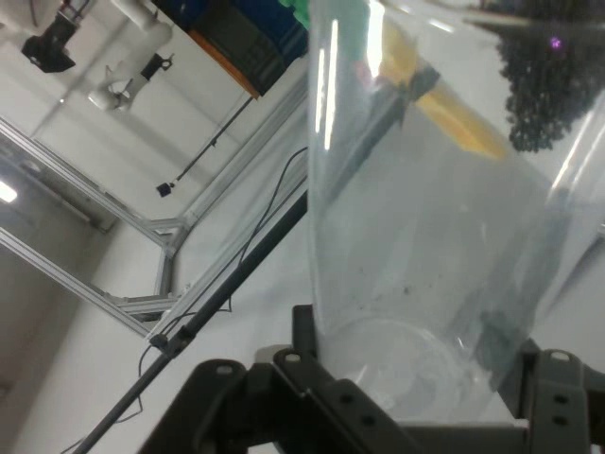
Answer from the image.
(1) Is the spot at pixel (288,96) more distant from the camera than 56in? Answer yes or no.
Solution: yes
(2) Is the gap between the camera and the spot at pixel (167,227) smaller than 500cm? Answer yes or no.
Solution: yes
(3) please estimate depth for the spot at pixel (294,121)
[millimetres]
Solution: ~2532mm
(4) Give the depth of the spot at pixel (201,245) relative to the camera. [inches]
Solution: ~88.9in
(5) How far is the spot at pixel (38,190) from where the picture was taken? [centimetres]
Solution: ~322.1cm
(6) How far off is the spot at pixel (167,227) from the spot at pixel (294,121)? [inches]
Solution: ~28.8in
